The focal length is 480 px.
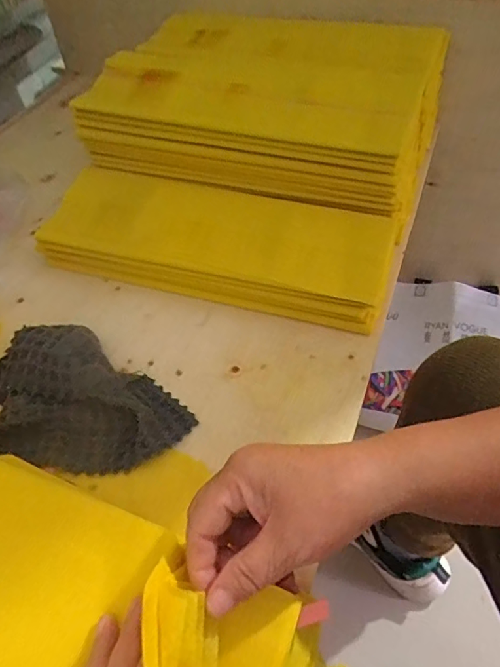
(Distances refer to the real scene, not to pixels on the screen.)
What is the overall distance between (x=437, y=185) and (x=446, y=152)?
66mm

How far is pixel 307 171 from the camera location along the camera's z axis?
1.610 ft

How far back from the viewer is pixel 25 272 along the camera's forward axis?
52.8 centimetres

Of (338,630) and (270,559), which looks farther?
(338,630)

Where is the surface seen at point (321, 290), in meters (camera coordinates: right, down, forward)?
(0.066, -0.040, 0.442)

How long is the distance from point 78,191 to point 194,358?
261mm

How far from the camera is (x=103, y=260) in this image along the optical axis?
0.505 meters

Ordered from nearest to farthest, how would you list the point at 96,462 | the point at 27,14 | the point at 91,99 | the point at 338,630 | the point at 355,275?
the point at 96,462 → the point at 355,275 → the point at 91,99 → the point at 338,630 → the point at 27,14

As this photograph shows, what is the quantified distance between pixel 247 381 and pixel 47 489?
18.5cm

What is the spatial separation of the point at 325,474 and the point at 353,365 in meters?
0.205

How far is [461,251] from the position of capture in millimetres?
854

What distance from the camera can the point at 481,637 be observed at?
0.633m

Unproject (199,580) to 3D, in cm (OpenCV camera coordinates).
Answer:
(-2.7, 13.0, 25.4)

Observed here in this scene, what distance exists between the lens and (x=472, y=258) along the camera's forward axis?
2.808 ft

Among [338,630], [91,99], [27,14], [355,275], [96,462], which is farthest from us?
[27,14]

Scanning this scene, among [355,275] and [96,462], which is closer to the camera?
[96,462]

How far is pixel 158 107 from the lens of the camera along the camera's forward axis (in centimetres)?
51.8

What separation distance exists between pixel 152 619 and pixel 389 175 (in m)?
0.415

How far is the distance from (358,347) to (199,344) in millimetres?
151

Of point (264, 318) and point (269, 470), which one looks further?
point (264, 318)

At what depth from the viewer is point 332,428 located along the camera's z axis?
39.8 centimetres

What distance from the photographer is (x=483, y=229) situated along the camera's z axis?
0.816 m

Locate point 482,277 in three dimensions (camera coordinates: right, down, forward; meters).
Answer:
(0.426, -0.102, 0.876)
